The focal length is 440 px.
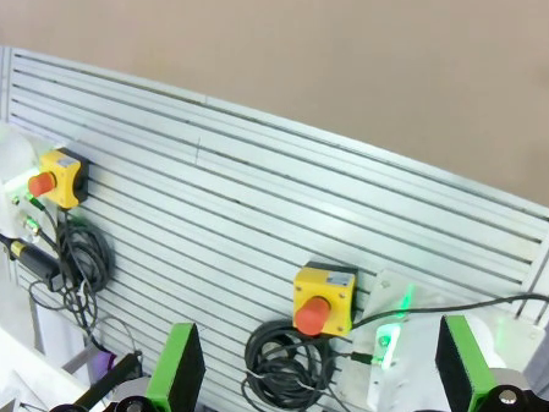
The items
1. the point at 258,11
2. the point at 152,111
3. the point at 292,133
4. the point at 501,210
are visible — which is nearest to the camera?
the point at 258,11

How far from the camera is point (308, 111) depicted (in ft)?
1.31

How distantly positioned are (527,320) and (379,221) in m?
0.24

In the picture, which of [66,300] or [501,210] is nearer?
[501,210]

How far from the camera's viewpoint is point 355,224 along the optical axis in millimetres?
563

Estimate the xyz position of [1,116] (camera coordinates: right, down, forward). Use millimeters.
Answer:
(-581, -185, 806)

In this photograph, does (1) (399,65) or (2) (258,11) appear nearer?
(1) (399,65)

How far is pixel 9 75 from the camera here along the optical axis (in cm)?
76.4

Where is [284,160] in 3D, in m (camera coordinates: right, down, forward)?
(0.012, -0.059, 0.575)

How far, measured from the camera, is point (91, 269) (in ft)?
2.57

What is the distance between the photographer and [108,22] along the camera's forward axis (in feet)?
1.50

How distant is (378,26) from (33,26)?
45.7 centimetres

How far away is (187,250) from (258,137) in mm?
228

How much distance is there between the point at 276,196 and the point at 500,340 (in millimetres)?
358

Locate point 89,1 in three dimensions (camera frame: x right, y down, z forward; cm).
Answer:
(-22.4, -23.9, 45.9)

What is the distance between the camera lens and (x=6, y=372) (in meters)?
0.99

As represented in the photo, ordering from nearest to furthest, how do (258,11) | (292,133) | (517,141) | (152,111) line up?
(517,141) → (258,11) → (292,133) → (152,111)

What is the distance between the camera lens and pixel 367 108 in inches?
14.78

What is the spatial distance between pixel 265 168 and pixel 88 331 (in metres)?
0.55

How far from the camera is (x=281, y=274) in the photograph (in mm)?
635

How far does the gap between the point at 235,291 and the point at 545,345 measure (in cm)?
115.0

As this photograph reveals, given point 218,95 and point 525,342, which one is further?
point 525,342

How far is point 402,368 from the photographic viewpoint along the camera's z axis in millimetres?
475
